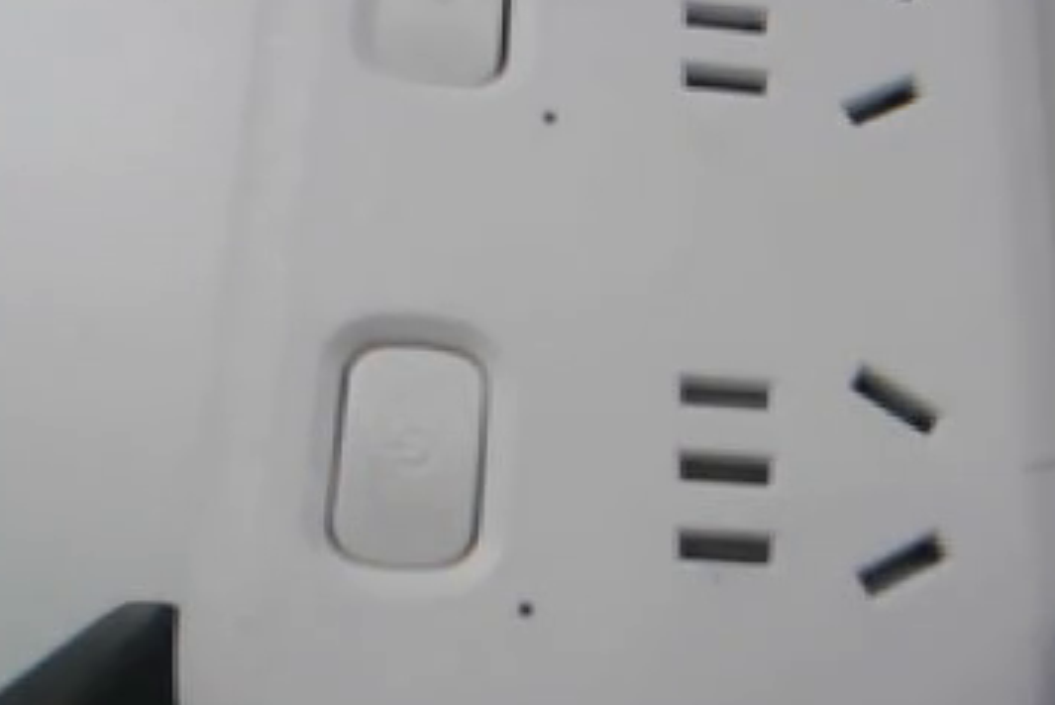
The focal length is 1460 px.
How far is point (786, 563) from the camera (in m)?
0.114
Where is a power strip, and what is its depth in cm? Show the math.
Location: (640, 569)
Opposite edges: (230, 318), (1053, 318)
Apparent size = 1053 − 230 = 823 px
True size ≈ 6.9 cm
Distance = focal length × true size / apparent size = 1460 × 6.9 / 823 = 12.2 cm
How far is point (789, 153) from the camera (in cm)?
12.7
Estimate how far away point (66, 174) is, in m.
0.147
